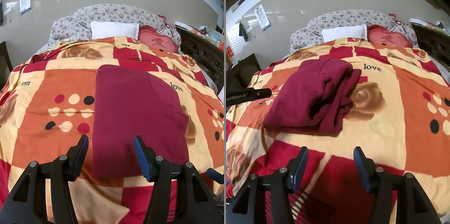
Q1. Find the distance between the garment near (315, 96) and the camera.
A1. About 0.195 metres

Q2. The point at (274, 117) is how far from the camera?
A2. About 0.196 metres

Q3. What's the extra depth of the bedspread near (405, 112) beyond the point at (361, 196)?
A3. About 0.103 metres

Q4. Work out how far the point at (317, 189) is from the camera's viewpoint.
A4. About 0.113 metres

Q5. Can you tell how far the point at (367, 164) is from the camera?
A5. About 0.080 metres

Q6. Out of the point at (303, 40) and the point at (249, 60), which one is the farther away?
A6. The point at (249, 60)

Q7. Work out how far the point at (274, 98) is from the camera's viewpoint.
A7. About 0.312 metres

